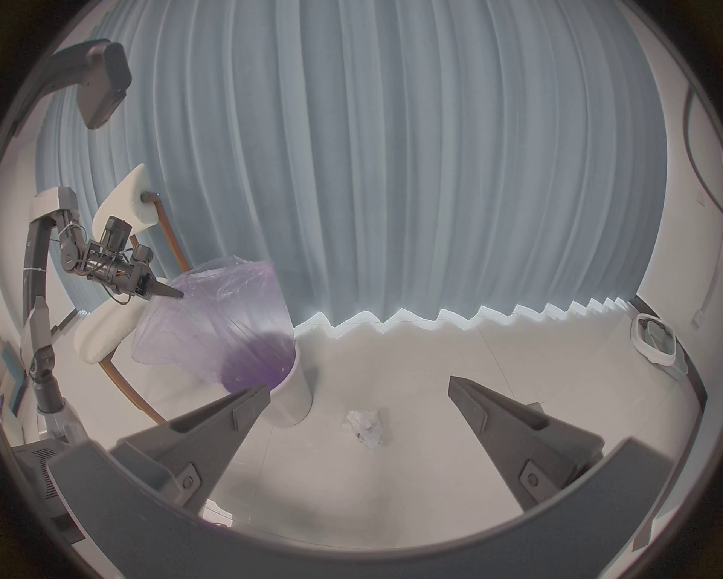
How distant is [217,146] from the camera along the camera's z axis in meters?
0.476

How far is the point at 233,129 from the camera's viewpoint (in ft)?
1.330

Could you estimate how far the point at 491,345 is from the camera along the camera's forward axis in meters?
0.724

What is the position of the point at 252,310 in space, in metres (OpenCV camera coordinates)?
(-0.233, 0.041, 0.386)

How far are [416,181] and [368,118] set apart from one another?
0.243 meters

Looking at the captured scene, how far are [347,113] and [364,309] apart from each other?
77.2 centimetres

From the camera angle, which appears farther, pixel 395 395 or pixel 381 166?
pixel 395 395

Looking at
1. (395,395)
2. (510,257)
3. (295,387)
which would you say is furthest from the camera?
(510,257)

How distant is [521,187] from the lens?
51.9cm

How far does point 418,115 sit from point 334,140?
0.262m

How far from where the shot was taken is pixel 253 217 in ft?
1.870

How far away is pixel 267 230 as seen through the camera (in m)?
0.620

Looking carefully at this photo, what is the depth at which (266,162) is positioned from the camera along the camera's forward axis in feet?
1.692

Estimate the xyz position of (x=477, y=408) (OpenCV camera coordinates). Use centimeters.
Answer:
(4.5, 4.5, 6.2)

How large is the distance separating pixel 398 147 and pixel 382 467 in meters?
0.891

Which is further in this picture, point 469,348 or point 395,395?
point 469,348

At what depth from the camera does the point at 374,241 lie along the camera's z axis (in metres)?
0.681

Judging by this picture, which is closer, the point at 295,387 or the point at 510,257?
the point at 295,387

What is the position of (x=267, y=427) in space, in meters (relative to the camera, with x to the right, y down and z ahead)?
(-0.297, 0.429, 0.506)

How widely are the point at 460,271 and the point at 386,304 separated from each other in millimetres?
331

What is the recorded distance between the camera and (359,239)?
0.723 meters

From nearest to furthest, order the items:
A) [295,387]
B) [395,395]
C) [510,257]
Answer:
[295,387] < [395,395] < [510,257]

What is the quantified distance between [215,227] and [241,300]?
1.453ft
